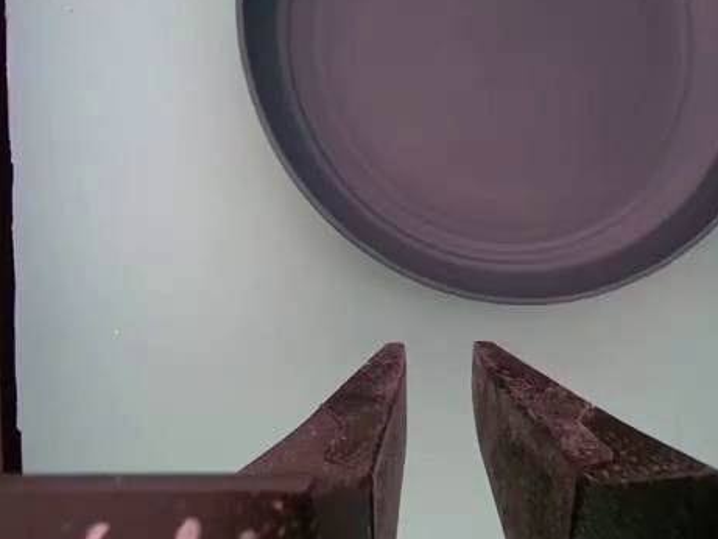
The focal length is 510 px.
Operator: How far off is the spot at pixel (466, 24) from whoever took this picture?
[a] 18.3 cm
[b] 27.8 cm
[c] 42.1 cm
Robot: [a]
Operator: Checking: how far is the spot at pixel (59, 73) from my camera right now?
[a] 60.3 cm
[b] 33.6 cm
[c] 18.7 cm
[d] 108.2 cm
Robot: [c]
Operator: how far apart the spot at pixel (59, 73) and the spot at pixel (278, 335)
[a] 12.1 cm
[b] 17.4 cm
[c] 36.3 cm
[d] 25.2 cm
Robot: [a]
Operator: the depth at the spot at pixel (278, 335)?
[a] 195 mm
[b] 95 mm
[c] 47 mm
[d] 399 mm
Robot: [a]
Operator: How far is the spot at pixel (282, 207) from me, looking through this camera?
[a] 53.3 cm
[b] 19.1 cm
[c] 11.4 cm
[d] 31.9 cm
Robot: [b]
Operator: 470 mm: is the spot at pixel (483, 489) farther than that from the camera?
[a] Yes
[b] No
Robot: [b]
